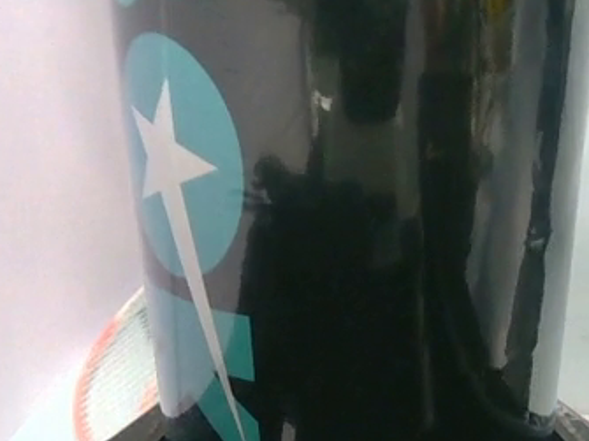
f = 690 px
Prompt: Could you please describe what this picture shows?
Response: It is a close-up of a glossy, dark object with a teal and white design on its left side, in front of a pale background with a round-edged, red-rimmed item partly visible at the lower left.

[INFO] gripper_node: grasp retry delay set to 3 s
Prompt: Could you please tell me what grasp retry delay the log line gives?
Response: The log line gives a grasp retry delay of 3 s.

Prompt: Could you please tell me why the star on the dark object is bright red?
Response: The star is actually white, not red.

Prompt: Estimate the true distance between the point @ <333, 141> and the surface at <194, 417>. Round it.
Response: 5 centimeters

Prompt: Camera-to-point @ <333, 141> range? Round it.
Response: 8 centimeters

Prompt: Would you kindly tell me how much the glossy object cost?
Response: I'm sorry, but its price can't be told from a photo.

